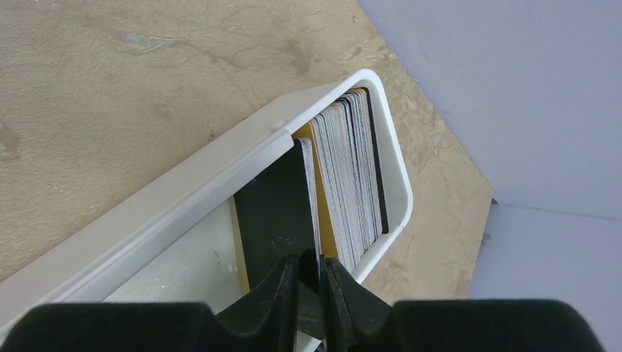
> Between the spot at (340, 188) and the spot at (615, 18), how much farther out is the latter? I need it in cm. No need to be exact.
The spot at (615, 18) sits 3 centimetres further back.
> Is the spot at (40, 29) less than 20 centimetres out from the lens? Return a boolean.
true
> So which is further, the spot at (391, 148) or the spot at (131, 177)?
That would be the spot at (391, 148).
